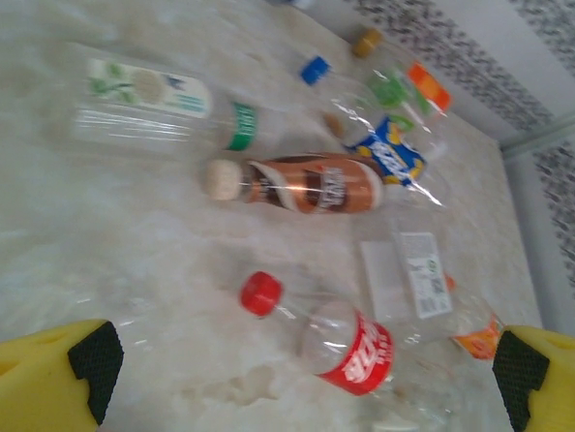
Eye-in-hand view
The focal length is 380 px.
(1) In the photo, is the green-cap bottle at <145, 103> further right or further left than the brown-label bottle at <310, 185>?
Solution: Left
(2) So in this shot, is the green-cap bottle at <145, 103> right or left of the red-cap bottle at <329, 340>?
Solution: Left
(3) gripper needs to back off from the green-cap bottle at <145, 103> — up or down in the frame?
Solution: Down
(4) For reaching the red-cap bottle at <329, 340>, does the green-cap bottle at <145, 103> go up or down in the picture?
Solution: Down
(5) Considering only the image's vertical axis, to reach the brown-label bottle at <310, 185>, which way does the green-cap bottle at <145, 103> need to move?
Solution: Down
